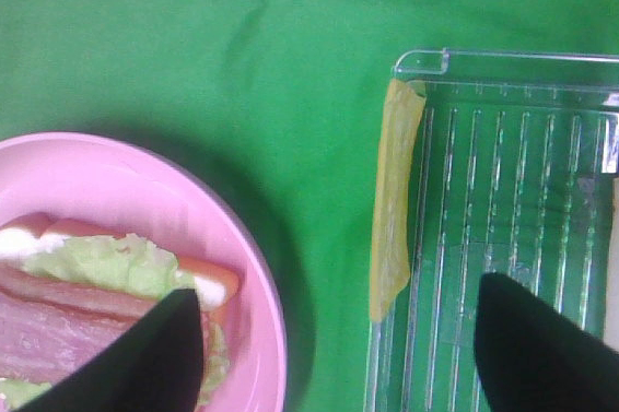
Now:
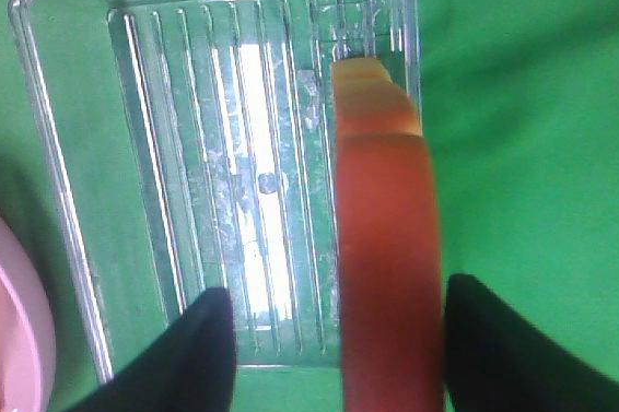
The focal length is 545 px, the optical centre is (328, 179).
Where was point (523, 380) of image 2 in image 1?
on the gripper
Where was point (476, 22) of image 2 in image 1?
out of view
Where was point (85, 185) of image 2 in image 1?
[343, 248]
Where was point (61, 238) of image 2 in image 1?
[304, 295]
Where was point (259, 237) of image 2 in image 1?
hidden
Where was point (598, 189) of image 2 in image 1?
out of view
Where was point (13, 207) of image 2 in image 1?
[267, 258]
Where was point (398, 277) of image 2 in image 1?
out of view
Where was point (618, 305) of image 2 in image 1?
out of view
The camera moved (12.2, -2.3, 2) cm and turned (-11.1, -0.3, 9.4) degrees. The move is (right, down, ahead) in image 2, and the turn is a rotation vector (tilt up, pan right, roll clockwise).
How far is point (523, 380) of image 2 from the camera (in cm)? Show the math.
Same point in image 1: it moves with the camera, so can't triangulate
Estimated depth ≈ 7.8 cm
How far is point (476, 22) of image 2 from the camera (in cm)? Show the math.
Same point in image 1: out of view, so can't triangulate
Estimated depth ≈ 21.2 cm
